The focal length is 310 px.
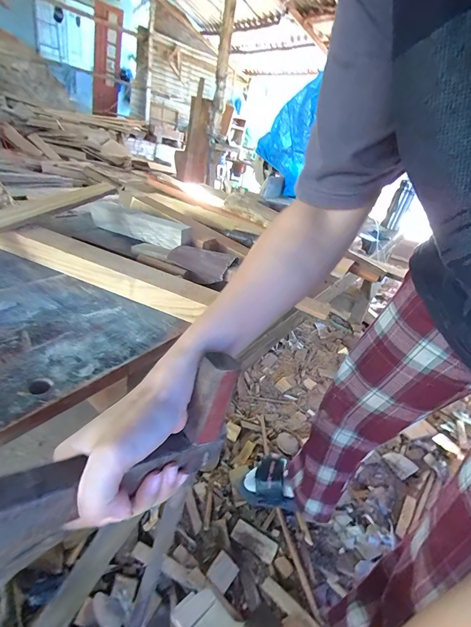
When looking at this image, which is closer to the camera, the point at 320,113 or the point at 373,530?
the point at 320,113

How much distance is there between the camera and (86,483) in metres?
0.177

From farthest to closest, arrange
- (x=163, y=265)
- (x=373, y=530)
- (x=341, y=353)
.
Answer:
(x=341, y=353) > (x=373, y=530) > (x=163, y=265)

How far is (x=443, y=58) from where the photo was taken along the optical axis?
0.167m

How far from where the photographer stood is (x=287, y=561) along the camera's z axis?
83.0cm

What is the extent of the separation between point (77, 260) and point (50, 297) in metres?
0.065

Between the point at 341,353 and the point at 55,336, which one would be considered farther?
the point at 341,353

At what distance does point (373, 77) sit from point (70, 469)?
1.072 feet

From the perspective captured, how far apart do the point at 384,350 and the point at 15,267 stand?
59.0cm

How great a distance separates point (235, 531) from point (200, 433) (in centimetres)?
83.6

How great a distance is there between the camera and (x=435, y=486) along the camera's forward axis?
3.484 feet

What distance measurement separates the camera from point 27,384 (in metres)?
0.295

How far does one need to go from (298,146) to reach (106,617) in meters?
1.545

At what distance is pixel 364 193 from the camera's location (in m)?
0.292

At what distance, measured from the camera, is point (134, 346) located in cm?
36.7

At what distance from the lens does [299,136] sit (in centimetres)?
123.9

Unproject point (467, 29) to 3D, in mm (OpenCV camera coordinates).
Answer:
(118, -144, 158)

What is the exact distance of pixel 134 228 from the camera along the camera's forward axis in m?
0.574

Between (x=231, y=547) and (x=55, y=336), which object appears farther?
(x=231, y=547)

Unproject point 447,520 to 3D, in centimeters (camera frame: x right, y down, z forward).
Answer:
(26.0, 25.4, 38.1)

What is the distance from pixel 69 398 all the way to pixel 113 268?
0.199 metres

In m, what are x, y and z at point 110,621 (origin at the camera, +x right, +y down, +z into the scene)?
(-0.273, 0.673, 0.679)

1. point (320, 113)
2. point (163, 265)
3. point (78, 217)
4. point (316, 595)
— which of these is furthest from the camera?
point (316, 595)
